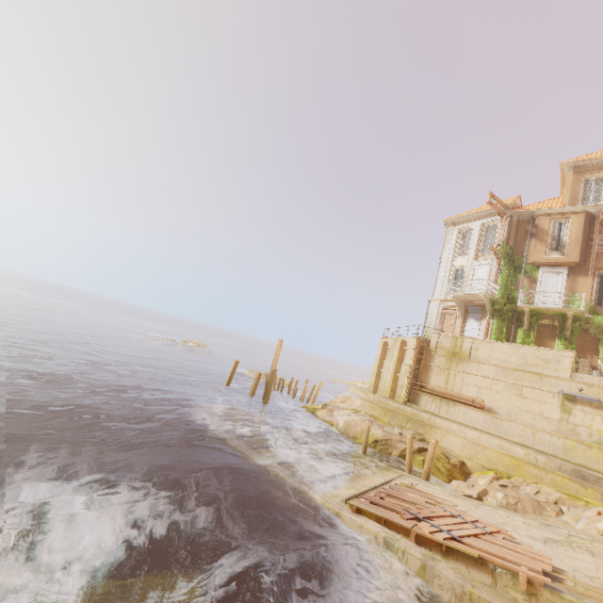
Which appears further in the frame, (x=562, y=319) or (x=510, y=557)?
(x=562, y=319)

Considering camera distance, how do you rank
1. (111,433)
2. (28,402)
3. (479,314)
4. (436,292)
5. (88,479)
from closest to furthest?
(88,479) < (111,433) < (28,402) < (479,314) < (436,292)

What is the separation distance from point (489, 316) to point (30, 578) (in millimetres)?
27498

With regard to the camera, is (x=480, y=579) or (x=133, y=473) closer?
(x=480, y=579)

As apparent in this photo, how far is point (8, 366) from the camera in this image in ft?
60.6

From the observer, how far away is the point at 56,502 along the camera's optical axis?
8047 millimetres

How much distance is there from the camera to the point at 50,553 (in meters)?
6.28

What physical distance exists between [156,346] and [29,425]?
126 ft

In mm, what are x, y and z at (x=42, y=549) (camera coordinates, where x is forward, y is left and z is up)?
(6324, 5425, -5208)

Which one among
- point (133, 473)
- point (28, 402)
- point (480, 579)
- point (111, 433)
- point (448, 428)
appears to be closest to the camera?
point (480, 579)

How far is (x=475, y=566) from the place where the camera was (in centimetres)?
773

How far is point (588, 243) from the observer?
21.9 meters

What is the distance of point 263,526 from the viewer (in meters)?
9.48

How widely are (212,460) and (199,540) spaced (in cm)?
543

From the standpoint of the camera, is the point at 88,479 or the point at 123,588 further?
the point at 88,479

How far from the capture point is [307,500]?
10438mm

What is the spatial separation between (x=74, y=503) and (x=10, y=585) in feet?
11.0

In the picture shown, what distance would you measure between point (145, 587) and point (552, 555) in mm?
10796

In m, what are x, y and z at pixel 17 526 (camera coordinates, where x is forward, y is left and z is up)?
(6.89, 6.49, -5.14)

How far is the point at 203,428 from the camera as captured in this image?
1639 centimetres

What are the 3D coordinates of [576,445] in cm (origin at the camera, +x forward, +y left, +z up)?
(1518, -1383, -723)

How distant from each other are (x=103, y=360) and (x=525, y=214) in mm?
38705

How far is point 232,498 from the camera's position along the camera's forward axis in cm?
1058
